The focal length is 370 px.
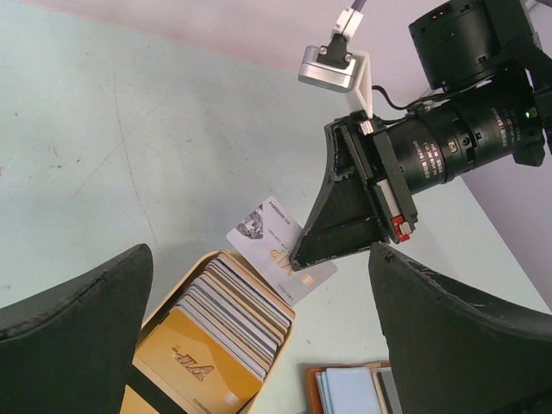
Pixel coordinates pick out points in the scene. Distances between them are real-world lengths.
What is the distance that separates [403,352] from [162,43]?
541mm

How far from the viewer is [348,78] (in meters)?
0.269

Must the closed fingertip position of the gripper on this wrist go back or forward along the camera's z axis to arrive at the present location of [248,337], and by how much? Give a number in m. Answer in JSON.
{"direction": "forward", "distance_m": 0.135}

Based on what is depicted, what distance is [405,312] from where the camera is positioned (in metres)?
0.112

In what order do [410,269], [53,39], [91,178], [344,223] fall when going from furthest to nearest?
[53,39], [91,178], [344,223], [410,269]

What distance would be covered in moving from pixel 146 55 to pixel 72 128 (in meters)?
0.181

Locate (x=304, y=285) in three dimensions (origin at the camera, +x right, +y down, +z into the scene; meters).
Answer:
(0.024, 0.067, 0.318)

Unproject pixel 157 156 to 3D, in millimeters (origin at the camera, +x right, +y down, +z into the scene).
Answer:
(-132, -56, 408)

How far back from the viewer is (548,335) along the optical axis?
0.194ft

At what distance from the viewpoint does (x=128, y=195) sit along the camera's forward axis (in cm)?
36.0

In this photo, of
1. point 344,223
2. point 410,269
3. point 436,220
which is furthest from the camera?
point 436,220

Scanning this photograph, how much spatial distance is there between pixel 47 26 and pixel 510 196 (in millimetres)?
845

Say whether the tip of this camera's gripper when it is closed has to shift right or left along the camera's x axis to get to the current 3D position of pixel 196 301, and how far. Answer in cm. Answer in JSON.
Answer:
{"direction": "left", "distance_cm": 5.4}

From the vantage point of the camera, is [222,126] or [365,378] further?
[222,126]

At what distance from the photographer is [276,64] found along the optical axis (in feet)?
2.122

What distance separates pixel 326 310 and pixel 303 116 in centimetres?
33.3

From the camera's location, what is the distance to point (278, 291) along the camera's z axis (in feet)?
1.041

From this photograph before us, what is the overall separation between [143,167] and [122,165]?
0.022 meters

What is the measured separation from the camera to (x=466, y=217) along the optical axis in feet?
2.267

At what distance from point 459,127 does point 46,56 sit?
0.430 m

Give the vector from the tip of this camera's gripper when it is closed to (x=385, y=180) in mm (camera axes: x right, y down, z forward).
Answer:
(84, -37, 116)

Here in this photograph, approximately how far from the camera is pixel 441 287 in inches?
3.82

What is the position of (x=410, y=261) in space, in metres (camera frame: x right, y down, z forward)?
(0.043, 0.018, 0.119)

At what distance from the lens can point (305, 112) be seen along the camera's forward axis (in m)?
0.621

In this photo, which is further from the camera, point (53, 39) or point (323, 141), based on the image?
point (323, 141)

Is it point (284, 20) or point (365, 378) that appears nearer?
point (365, 378)

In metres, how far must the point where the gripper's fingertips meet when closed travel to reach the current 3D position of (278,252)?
0.165
